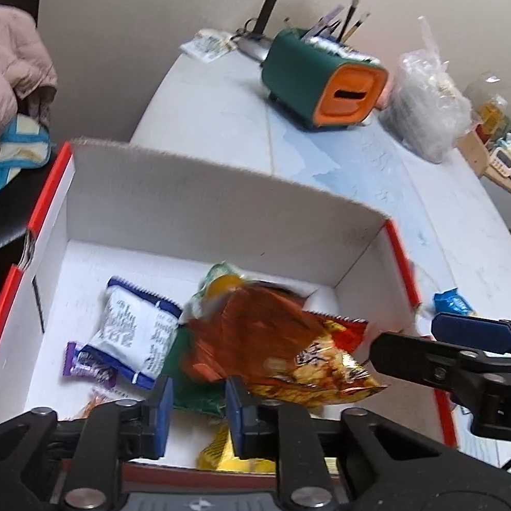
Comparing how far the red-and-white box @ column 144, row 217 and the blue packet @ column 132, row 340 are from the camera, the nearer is the blue packet.
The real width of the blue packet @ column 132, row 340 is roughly 5.2 cm.
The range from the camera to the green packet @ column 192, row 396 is 25.1 cm.
